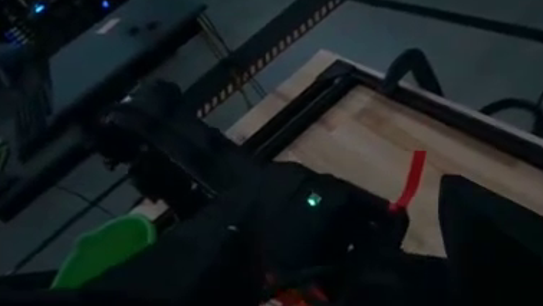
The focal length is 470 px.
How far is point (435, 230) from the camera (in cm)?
56.1
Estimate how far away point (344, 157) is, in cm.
73.5
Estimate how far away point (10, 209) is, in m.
1.105
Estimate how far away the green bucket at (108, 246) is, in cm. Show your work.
Physical size ≈ 14.6 cm
Edges: (56, 276), (149, 221)
Size in the image = sqrt((149 - 56)^2 + (276 - 221)^2) = 108 px
Depth = focal length * physical size / size in the image = 470 * 14.6 / 108 = 63.5 cm
